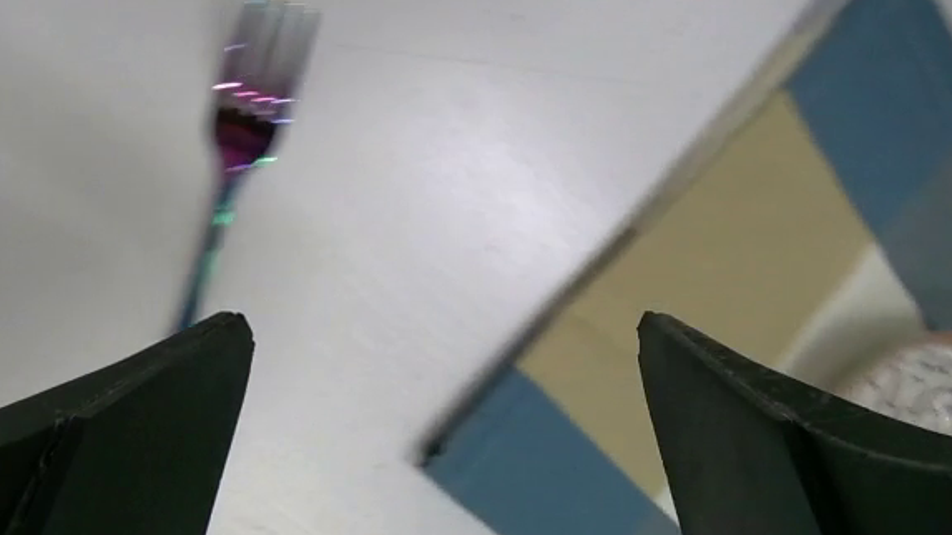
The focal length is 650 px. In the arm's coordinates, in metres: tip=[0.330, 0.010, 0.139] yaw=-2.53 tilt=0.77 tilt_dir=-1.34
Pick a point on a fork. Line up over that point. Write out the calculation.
Fork: pixel (266, 55)
Going straight down, the gripper lands at: (346, 242)
Gap right in the picture ≈ -0.027 m
Gap up in the picture ≈ 0.074 m
Picture right, in the arm's axes = (cos(yaw), sin(yaw)) = (cos(-2.53), sin(-2.53)) = (-0.819, -0.574)
Picture up, in the arm's axes = (-sin(yaw), cos(yaw)) = (0.574, -0.819)
Move = gap right × picture right + gap up × picture up = -0.027 × (-0.819, -0.574) + 0.074 × (0.574, -0.819) = (0.065, -0.045) m
Target = tip + move = (0.330, 0.010) + (0.065, -0.045) = (0.395, -0.035) m
Distance to move = √(0.065² + (-0.045)²) = 0.079 m
Already lined up (within 0.02 m)? 0.079 ≥ 0.02, so no
